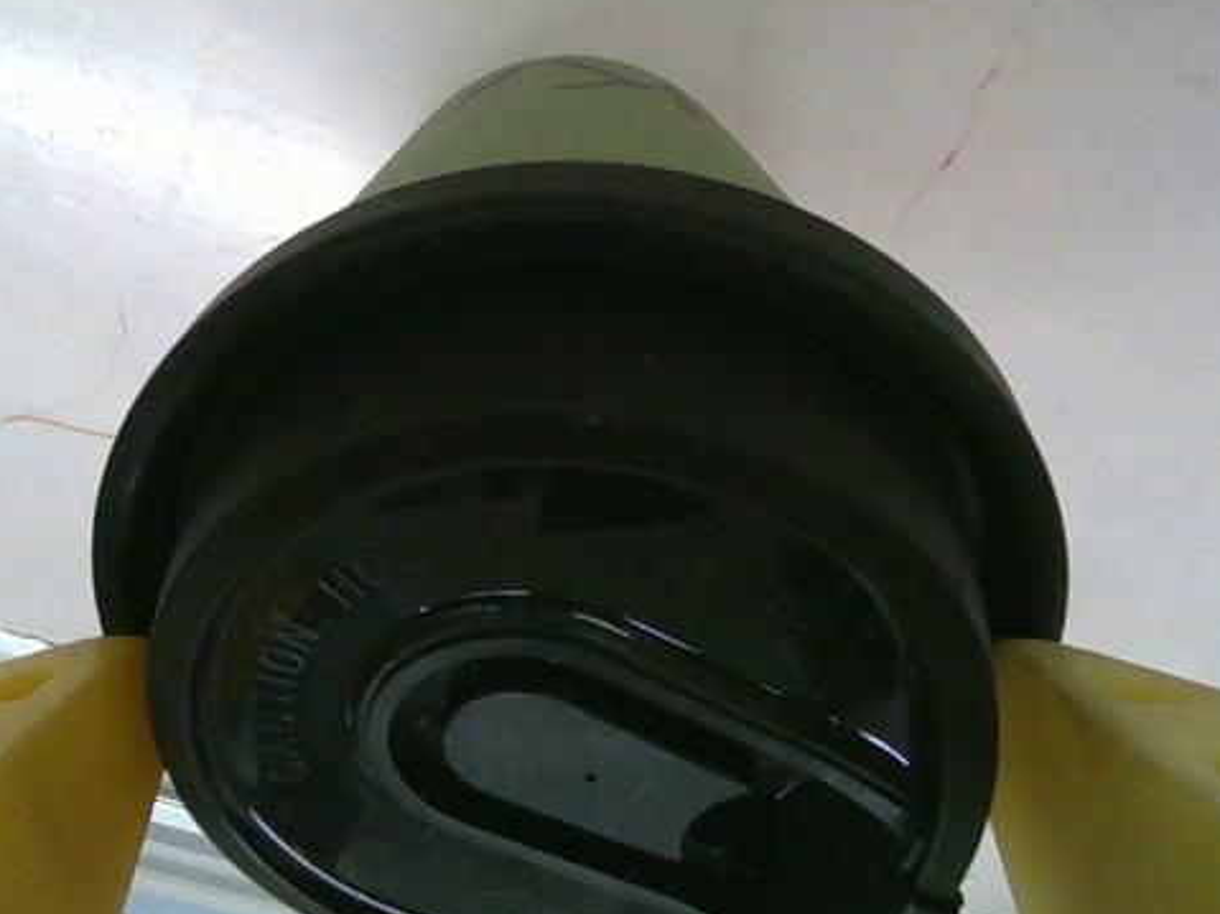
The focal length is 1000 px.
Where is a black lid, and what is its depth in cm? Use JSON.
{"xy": [564, 487], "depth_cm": 6.9}
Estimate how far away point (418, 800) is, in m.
0.082
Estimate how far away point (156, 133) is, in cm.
18.5
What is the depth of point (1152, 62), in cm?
17.6
